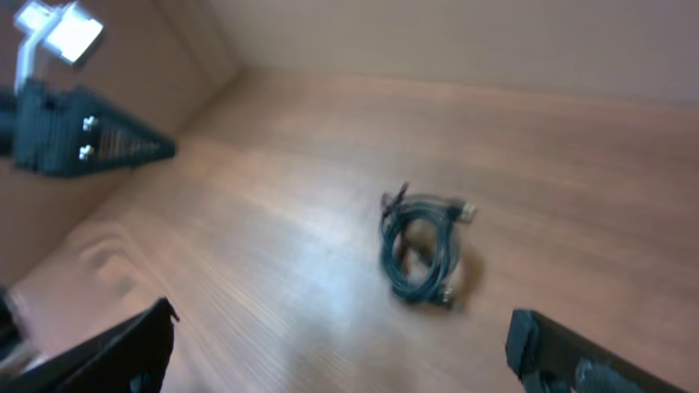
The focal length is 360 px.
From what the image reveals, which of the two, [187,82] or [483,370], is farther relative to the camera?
[187,82]

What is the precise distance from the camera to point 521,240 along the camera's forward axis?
438 mm

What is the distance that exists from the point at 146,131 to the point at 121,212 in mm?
632

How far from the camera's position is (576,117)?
0.52 m

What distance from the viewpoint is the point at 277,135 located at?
765 mm

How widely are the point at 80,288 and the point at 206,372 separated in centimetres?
38.9

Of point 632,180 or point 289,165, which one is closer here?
point 632,180

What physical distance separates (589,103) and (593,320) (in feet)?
1.10

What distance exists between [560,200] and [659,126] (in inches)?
6.80

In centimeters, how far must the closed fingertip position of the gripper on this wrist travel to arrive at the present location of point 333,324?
38.5

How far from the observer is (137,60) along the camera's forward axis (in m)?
0.83

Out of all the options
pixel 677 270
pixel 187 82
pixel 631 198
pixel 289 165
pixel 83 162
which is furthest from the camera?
pixel 187 82

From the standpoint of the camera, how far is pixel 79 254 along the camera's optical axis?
75.1 centimetres

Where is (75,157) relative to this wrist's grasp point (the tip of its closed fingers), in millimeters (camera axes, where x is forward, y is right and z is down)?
(149, -187, -61)

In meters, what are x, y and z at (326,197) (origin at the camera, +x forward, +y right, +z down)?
(0.602, -0.033, 0.002)

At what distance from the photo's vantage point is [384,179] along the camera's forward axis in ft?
1.90

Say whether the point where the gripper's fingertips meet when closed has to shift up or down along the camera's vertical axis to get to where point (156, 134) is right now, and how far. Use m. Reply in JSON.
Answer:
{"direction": "up", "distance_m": 0.083}

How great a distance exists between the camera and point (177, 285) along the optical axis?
1.951ft

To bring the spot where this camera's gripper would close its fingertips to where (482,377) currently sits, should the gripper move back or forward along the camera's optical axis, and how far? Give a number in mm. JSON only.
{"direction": "forward", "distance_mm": 269}

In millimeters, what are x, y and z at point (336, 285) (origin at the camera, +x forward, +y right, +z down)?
(490, -12, 124)

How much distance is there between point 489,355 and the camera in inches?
14.73

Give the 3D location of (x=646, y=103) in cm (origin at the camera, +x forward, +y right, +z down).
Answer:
(49.7, 42.6, -13.1)

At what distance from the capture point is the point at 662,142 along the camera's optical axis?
452mm

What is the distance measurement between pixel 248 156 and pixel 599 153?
616 mm

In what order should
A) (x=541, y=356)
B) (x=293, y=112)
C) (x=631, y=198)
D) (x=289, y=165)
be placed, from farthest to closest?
(x=293, y=112) → (x=289, y=165) → (x=631, y=198) → (x=541, y=356)

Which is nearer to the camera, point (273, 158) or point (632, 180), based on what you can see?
point (632, 180)

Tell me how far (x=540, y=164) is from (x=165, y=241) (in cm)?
65.9
